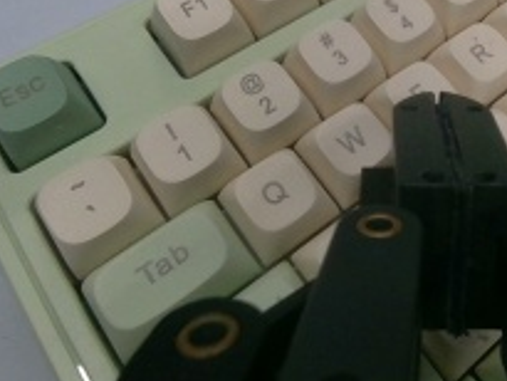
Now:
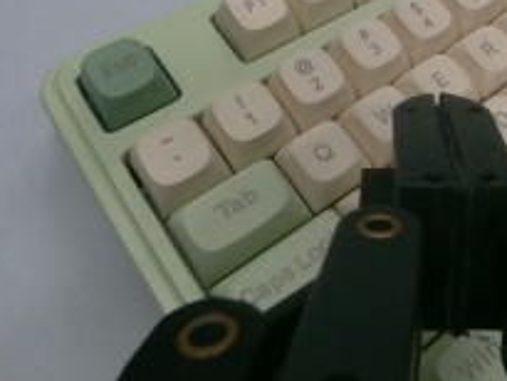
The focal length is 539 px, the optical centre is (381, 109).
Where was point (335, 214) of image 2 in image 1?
[289, 267]
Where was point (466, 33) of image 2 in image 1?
[452, 34]
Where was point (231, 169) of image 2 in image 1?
[164, 215]
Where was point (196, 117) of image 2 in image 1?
[120, 152]
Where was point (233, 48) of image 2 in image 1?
[172, 60]
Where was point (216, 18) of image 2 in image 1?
[151, 24]
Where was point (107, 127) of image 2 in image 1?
[13, 165]
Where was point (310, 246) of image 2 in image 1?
hidden
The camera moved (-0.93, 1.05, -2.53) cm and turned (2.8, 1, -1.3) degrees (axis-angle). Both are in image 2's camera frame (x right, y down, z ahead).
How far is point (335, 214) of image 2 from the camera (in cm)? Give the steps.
Match in image 1: (289, 267)
Lens distortion: small
With the camera's turn undone = (289, 267) rotated by (-2.8, -1, 1.3) degrees = (274, 294)
Shift in y = 294 - 214 = 80 px
Pixels from centre = 294 - 109 = 185 px
Depth = (focal length * move down - pixels from centre * move ahead) / shift = (539 * 1.05 - 185 * (-2.53)) / 80 = (565.95 - (-468.05)) / 80 = 1034 / 80 = 12.9 cm
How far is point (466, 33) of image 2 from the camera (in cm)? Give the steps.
Match in image 1: (452, 34)
Lens distortion: small
With the camera's turn undone = (452, 34) rotated by (-2.8, -1, 1.3) degrees = (443, 62)
Shift in y = 62 - 33 = 29 px
Pixels from centre = 62 - 109 = -47 px
Depth = (focal length * move down - pixels from centre * move ahead) / shift = (539 * 1.05 - (-47) * (-2.53)) / 29 = (565.95 - 118.91) / 29 = 447.04 / 29 = 15.4 cm
